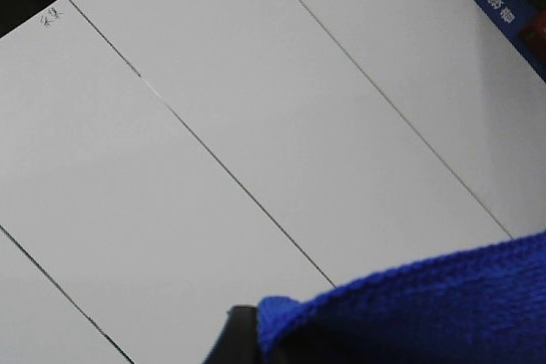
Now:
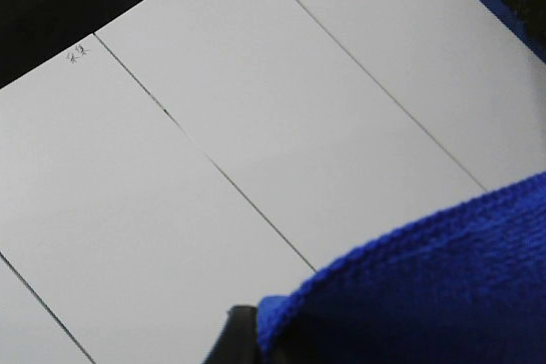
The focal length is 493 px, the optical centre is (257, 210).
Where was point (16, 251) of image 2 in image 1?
[4, 212]
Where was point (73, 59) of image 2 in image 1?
[47, 23]
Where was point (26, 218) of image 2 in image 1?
[11, 181]
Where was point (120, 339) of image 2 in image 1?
[106, 291]
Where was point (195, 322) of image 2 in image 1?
[173, 275]
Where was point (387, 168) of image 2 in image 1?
[348, 132]
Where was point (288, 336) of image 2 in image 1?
on the gripper
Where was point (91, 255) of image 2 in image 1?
[75, 215]
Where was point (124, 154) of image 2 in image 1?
[102, 119]
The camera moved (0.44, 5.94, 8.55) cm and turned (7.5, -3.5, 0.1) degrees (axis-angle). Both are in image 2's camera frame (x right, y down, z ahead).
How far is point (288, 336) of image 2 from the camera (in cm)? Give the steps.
Match in image 1: it moves with the camera, so can't triangulate
Depth by eye: about 9.9 cm
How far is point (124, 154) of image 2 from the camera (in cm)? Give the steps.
Match in image 1: (102, 119)
Lens distortion: small
Corrected for the turn = (102, 119) rotated by (-7.5, 3.5, -0.1) degrees = (137, 186)
Parallax in y = 186 - 154 = 32 px
Pixels from centre = 186 - 210 = -24 px
Depth = (focal length * move down - pixels from centre * move ahead) / parallax = (493 * 5.94 - (-24) * 8.55) / 32 = (2928.42 - (-205.2)) / 32 = 3133.62 / 32 = 97.9 cm
